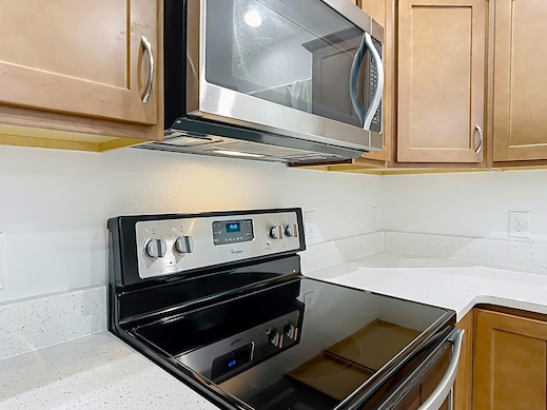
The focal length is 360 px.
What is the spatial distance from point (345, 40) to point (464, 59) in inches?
29.9

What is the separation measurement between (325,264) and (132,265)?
948 millimetres

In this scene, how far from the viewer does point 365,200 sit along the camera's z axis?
195 cm

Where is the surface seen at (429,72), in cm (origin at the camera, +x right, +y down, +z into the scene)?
(63, -54, 149)

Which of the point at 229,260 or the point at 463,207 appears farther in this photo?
the point at 463,207

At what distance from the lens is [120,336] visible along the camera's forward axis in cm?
85

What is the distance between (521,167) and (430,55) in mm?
570

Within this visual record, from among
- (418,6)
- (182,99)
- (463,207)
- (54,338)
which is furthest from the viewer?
(463,207)

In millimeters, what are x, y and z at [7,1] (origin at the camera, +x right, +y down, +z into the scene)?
(-392, -300, 506)

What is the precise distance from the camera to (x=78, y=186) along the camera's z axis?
86 cm

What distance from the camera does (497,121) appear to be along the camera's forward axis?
149 cm

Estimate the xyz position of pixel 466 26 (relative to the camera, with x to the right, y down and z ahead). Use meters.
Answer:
(0.78, -0.73, 1.50)

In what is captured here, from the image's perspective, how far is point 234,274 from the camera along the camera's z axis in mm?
1128

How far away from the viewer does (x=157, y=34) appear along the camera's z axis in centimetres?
68

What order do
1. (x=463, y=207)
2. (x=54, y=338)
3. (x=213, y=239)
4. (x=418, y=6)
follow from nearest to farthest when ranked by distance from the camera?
(x=54, y=338) → (x=213, y=239) → (x=418, y=6) → (x=463, y=207)

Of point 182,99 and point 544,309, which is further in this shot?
point 544,309

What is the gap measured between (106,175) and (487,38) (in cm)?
154

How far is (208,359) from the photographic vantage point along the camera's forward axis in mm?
746

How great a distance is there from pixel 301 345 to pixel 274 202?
652 millimetres

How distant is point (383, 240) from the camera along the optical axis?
6.80 ft

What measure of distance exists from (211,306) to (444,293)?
792mm

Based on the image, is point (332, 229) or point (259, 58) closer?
point (259, 58)

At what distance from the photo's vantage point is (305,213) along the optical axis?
155 centimetres
